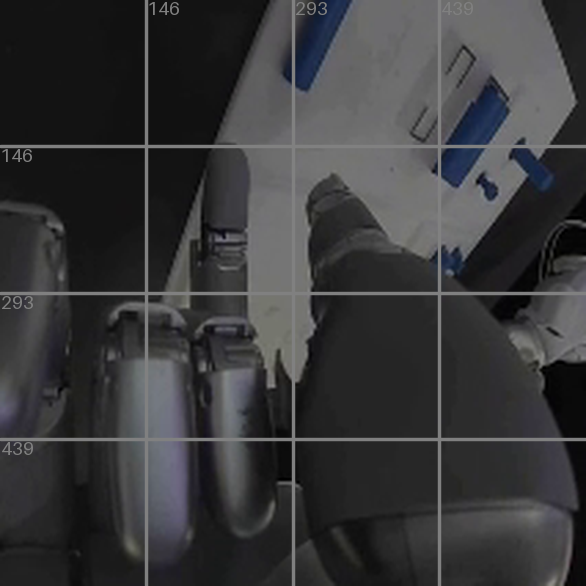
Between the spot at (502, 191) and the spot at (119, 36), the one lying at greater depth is the spot at (502, 191).
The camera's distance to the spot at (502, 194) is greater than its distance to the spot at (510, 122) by 9.2 centimetres.
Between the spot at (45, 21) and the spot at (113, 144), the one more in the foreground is the spot at (45, 21).
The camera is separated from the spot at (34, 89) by 11.2 centimetres.
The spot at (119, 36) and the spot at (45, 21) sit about 2.9 centimetres from each other.
